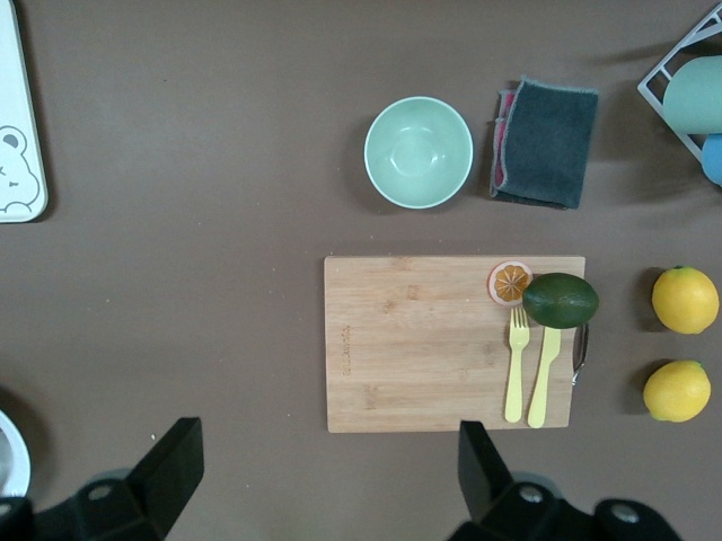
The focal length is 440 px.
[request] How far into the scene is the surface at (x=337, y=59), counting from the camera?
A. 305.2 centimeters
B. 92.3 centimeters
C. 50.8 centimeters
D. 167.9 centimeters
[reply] C
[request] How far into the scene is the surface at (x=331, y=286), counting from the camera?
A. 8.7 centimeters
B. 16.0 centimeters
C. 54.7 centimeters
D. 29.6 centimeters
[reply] C
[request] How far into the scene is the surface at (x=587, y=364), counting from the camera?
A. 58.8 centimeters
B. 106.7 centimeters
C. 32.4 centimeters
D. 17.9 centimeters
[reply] A
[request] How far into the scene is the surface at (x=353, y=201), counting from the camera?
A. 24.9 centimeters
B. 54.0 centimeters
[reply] B
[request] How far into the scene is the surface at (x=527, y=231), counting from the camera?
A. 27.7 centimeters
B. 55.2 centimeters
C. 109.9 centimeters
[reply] B
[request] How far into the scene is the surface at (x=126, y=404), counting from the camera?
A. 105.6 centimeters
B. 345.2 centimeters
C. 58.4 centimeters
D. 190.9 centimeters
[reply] C
